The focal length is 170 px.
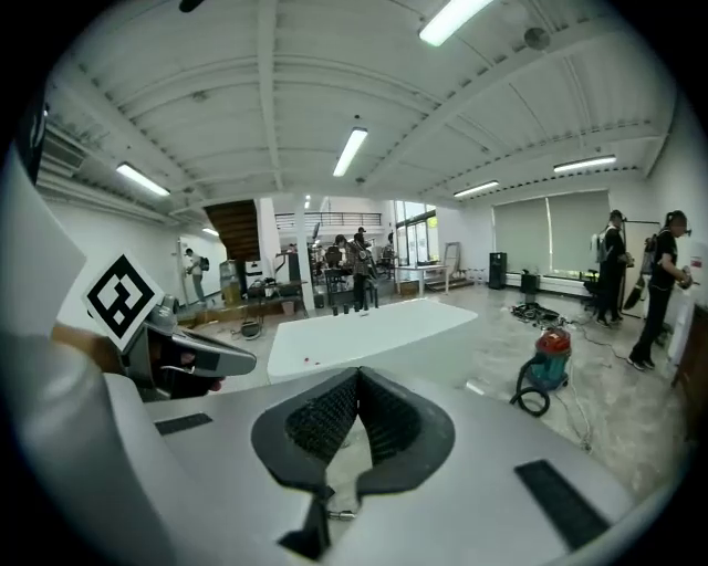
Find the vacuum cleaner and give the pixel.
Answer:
(551,359)

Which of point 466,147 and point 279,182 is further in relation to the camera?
point 279,182

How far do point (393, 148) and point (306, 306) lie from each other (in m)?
3.80

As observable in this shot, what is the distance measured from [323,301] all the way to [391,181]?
3.49 m

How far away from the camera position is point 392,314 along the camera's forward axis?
4.793 feet

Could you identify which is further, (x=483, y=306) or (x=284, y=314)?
(x=284, y=314)

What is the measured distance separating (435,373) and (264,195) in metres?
4.47

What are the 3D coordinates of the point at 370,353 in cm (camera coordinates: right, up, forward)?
(6.6, -37.1, 87.4)

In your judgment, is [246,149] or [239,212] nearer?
[246,149]

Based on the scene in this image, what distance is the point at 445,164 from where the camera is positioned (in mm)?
2864

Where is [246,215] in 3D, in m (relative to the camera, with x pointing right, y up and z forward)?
(-3.025, 1.898, 3.878)

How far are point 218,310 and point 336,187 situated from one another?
4.04 m

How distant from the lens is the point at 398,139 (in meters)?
2.21

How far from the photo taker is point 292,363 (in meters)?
0.81

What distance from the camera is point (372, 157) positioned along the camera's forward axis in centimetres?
276.0

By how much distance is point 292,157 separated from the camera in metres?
2.50

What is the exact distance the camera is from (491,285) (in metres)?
4.29

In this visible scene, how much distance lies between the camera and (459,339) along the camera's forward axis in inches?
43.65
